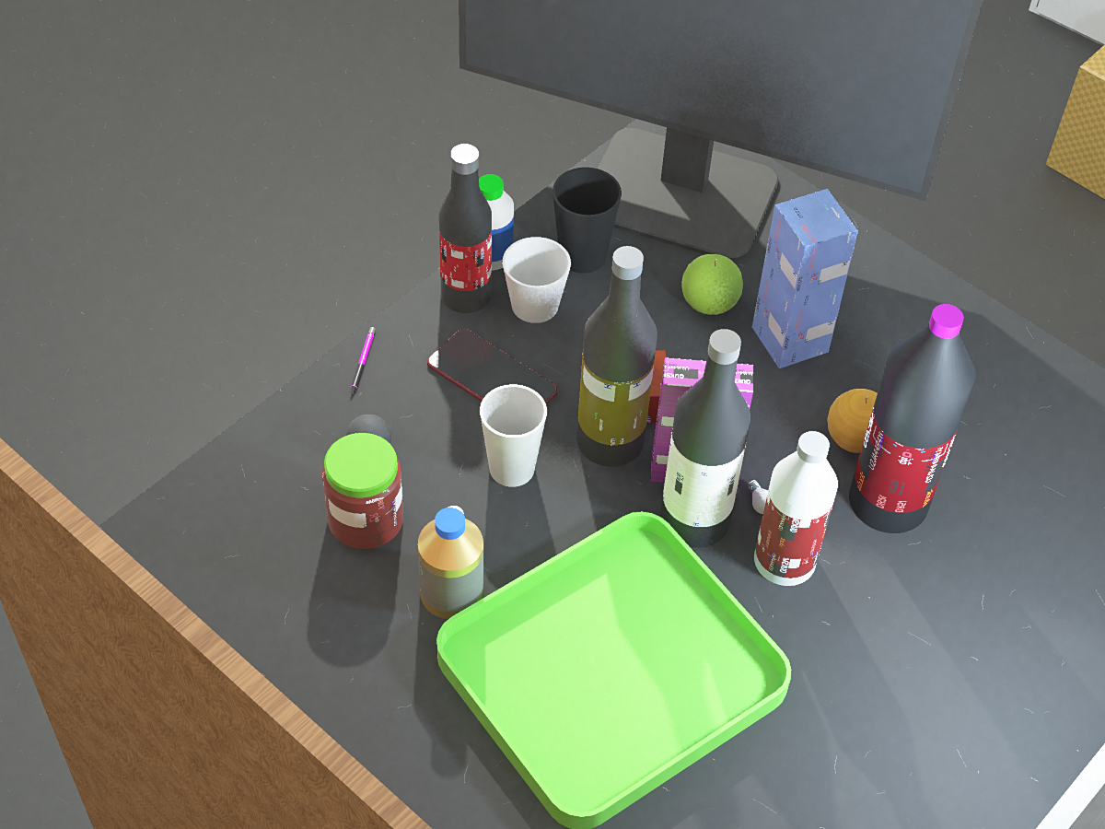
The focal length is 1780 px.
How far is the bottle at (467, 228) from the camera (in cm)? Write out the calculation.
Actual size ≈ 5.8 cm
Edges: (439, 228), (491, 228)
Size in the image = 491 - 439 = 52 px
Distance from the camera = focal length * actual size / size in the image = 1780 * 5.8 / 52 = 198.5 cm
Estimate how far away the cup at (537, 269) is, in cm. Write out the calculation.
Actual size ≈ 9.7 cm
Edges: (531, 238), (548, 319)
Size in the image = sqrt((548 - 531)^2 + (319 - 238)^2) = 83 px
Distance from the camera = focal length * actual size / size in the image = 1780 * 9.7 / 83 = 208.0 cm
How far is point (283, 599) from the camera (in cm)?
185.9
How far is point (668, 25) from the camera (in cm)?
202.9
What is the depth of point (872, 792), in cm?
174.8
